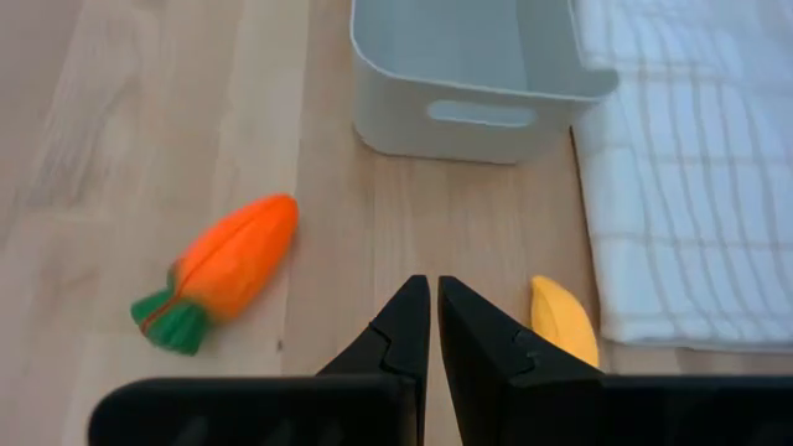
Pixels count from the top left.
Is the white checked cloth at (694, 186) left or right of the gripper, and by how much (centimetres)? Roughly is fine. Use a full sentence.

Seen from the wrist camera, the white checked cloth at (694, 186) is offset from the fingertips by 19 cm to the right.

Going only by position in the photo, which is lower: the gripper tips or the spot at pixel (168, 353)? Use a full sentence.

In the photo, the spot at pixel (168, 353) appears lower than the gripper tips.

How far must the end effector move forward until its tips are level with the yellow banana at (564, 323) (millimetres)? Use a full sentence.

The approach-axis offset between the TCP and the yellow banana at (564, 323) is 83 mm.

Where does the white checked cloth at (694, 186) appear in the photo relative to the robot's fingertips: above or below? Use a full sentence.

The white checked cloth at (694, 186) appears above the robot's fingertips in the photo.

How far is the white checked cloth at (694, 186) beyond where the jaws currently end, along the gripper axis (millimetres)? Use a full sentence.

Ignoring sideways offset, the white checked cloth at (694, 186) is ahead of the fingertips along the gripper's axis by 169 mm.

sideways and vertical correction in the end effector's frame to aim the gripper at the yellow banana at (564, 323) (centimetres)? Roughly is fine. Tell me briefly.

You'd move 8 cm to the right and 6 cm down.

